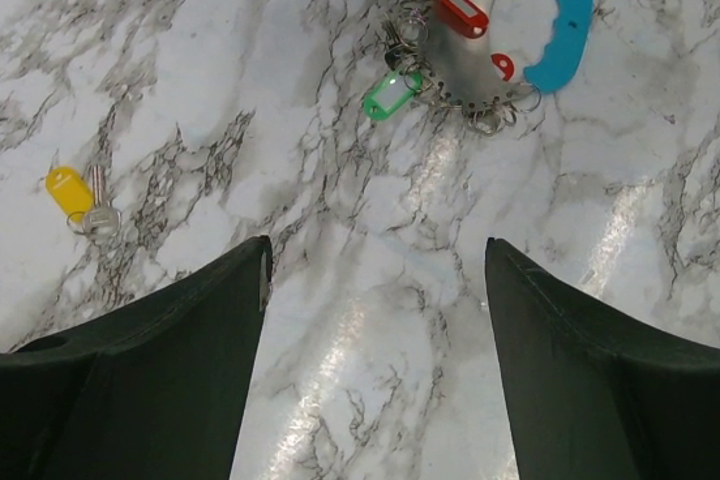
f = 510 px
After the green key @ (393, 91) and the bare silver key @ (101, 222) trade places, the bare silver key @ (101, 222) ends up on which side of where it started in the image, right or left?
right
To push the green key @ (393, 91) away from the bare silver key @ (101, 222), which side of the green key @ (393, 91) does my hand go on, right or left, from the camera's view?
left
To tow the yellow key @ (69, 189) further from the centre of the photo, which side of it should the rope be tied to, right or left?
left
